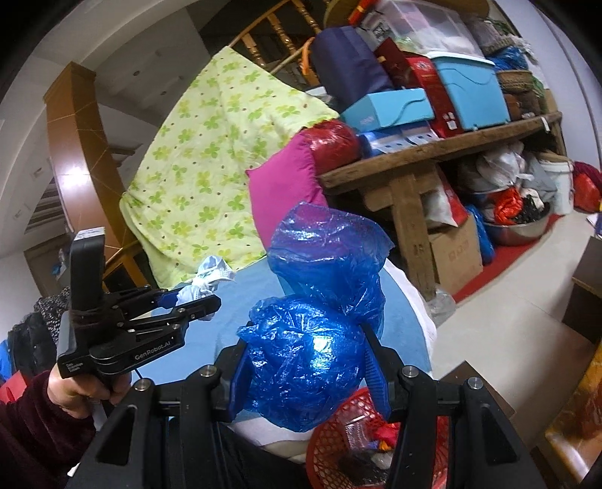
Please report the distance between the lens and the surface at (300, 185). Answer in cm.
53.4 cm, roughly.
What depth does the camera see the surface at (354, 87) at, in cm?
Somewhere near 60.1 cm.
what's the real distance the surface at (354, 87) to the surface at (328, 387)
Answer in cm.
84.5 cm or so.
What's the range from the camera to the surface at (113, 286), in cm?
117.0 cm, roughly.
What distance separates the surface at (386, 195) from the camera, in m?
Around 0.636 m.
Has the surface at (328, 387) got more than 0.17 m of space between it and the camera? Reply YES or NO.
NO.
